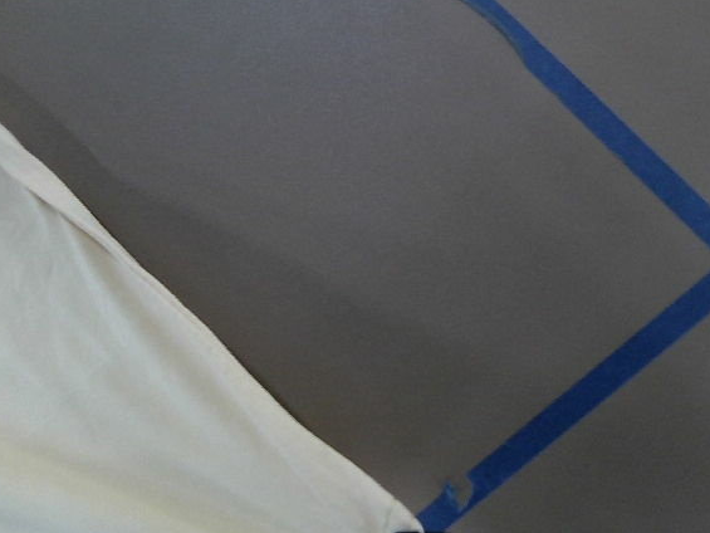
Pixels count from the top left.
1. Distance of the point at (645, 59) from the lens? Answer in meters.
about 0.201 m
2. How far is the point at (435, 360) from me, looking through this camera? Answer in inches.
about 8.4 in
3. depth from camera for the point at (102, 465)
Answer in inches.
about 8.7 in
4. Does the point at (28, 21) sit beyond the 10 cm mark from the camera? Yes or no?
yes
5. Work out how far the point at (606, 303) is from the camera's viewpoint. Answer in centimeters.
about 19.9 cm
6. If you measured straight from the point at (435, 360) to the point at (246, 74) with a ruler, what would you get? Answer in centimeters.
about 13.9 cm
